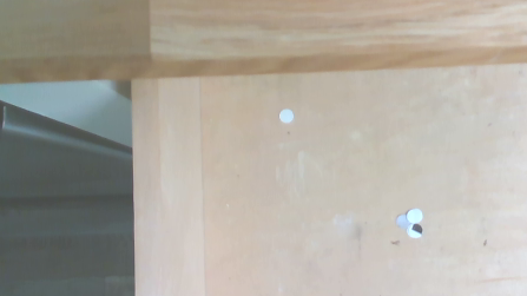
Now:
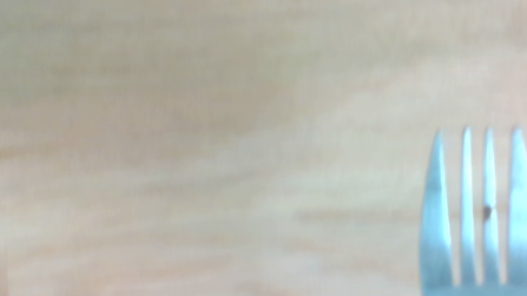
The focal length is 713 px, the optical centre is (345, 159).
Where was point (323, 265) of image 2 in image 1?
out of view
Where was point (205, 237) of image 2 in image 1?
out of view
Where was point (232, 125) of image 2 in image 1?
out of view
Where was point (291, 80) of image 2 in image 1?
out of view
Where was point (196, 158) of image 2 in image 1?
out of view
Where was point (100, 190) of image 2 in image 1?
out of view
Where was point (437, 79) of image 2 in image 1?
out of view
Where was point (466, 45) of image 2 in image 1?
out of view
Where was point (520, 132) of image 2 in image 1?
out of view
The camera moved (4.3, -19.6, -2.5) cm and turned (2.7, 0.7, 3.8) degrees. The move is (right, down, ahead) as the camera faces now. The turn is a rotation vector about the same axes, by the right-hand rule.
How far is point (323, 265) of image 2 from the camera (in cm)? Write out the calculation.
Same point in image 1: out of view, so can't triangulate
Depth by eye ≈ 24.8 cm
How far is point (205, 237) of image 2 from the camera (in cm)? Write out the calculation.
Same point in image 1: out of view, so can't triangulate
Depth by eye ≈ 24.9 cm
